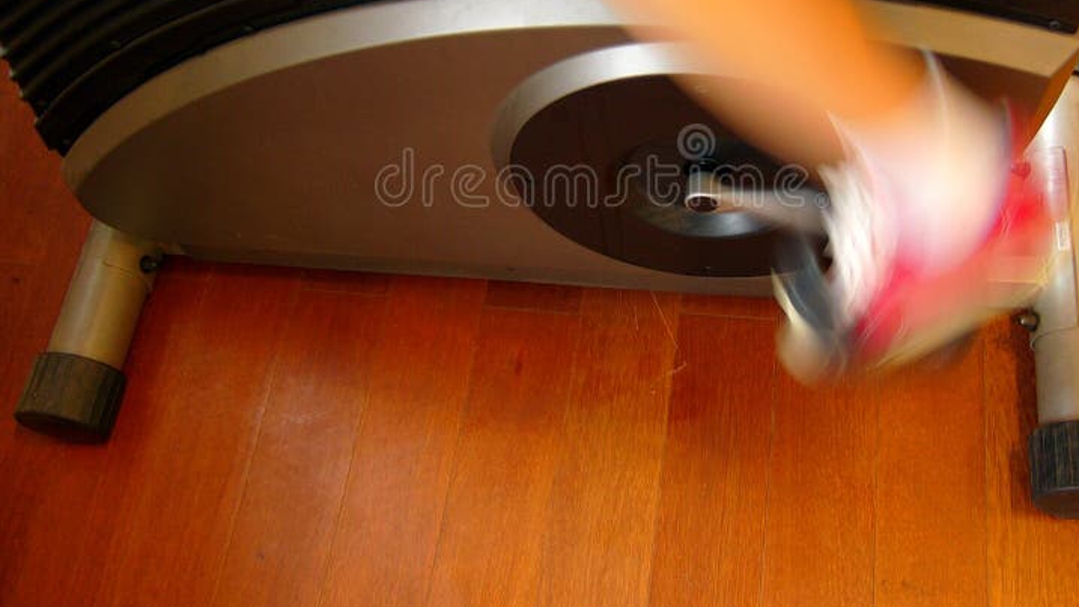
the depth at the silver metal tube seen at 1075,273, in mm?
1530 millimetres
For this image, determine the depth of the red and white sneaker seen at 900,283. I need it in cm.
135.0 centimetres
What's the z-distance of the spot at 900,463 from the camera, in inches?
61.1 inches
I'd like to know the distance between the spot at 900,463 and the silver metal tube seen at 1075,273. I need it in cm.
20.1 centimetres
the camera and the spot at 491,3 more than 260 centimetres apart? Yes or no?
no
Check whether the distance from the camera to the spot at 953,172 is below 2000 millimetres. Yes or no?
yes
